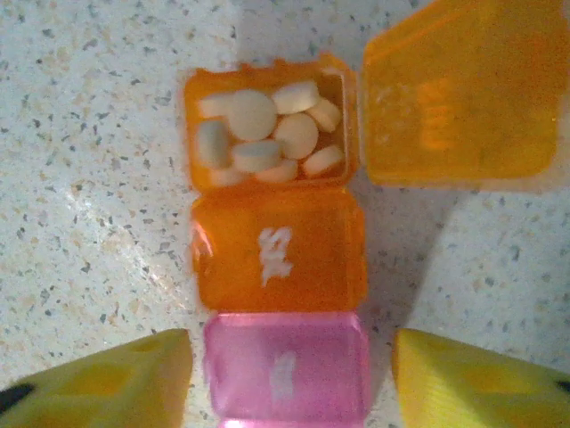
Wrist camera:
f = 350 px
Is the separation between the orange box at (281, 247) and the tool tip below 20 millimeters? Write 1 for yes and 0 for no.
0
